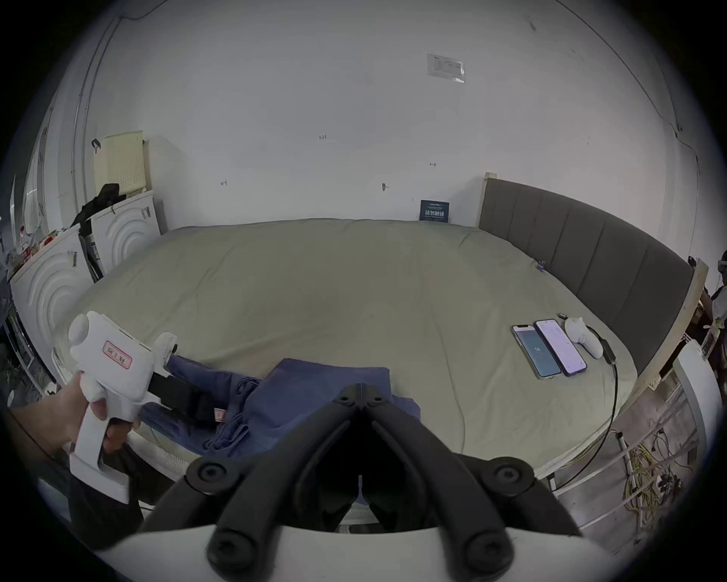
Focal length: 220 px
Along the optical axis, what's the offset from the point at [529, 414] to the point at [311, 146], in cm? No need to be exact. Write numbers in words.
Seventy-three centimetres.
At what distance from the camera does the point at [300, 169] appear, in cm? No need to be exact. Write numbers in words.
One hundred three centimetres.
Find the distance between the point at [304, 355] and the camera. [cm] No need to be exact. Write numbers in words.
Thirty-three centimetres.
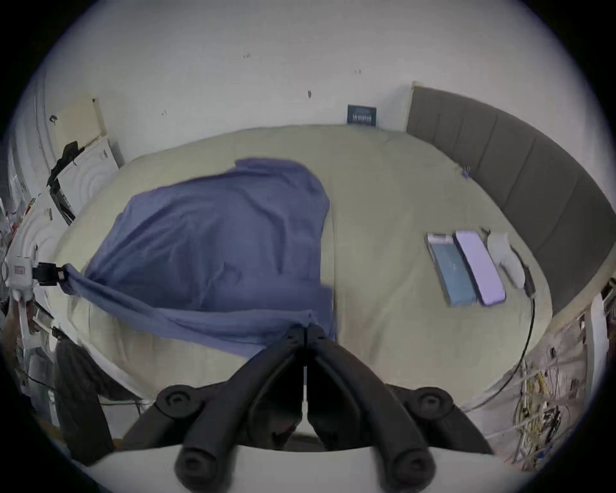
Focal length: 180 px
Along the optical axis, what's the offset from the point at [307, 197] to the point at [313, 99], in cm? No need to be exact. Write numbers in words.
Forty-six centimetres.
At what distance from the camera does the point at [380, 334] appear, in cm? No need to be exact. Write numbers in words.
Twenty centimetres.
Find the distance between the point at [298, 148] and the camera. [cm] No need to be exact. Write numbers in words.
Fifty-eight centimetres.
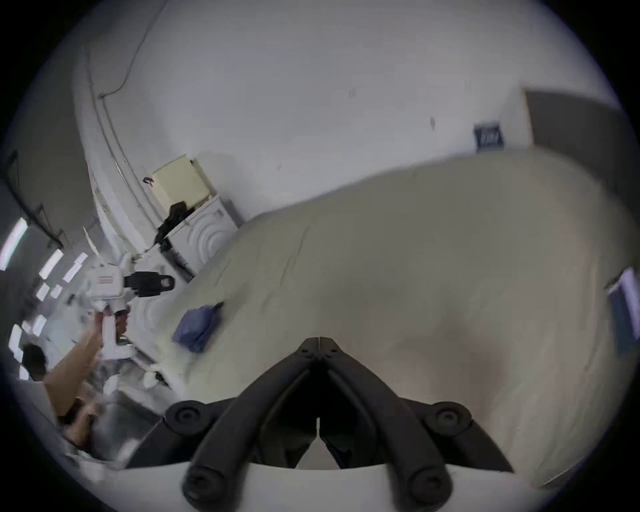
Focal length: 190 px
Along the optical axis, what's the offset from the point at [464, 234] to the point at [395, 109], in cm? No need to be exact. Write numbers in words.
Thirty-two centimetres.
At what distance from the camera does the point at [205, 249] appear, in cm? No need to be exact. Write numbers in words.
One hundred twenty-six centimetres.
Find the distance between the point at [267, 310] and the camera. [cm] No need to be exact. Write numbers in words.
Forty-eight centimetres.
